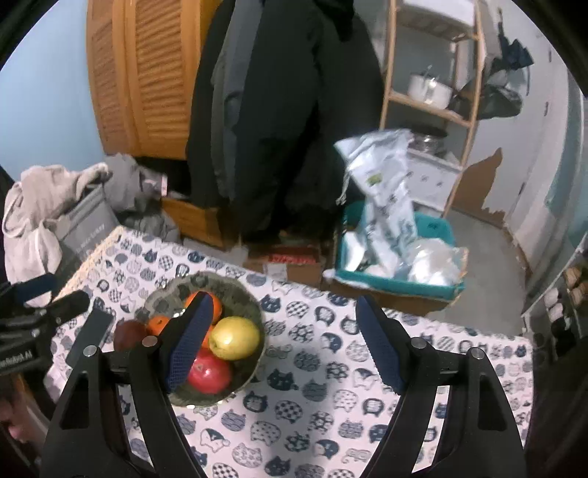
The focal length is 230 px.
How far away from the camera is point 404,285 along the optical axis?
46.1cm

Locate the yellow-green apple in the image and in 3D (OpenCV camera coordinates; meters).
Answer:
[235,337], at (-0.065, 0.133, 0.278)

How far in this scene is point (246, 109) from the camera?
0.44 m

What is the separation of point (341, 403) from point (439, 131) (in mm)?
865

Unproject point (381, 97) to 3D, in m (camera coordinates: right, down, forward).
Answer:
(0.302, -0.435, 0.561)

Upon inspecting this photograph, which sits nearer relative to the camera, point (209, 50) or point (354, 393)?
point (354, 393)

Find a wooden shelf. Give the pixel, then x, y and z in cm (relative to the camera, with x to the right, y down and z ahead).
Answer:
[433,110], at (43.7, -37.4, 47.9)

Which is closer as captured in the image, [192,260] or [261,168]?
[192,260]

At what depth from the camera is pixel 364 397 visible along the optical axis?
0.28 metres

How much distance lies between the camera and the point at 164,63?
481 millimetres

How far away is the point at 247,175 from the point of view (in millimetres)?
515

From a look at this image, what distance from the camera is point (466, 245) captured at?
106.4 centimetres

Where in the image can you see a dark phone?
[92, 333]

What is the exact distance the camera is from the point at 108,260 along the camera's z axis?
0.45 meters

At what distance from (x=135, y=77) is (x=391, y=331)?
3.179 feet

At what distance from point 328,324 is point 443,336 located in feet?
0.77

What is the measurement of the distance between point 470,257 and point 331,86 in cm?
121.4

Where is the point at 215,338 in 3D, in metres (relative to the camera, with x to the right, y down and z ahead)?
(-0.094, 0.137, 0.276)

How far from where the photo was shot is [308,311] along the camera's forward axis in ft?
1.24

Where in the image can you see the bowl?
(254, 305)

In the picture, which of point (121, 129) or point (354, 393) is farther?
point (121, 129)

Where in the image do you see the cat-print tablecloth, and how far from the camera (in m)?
(331, 371), 0.306 m
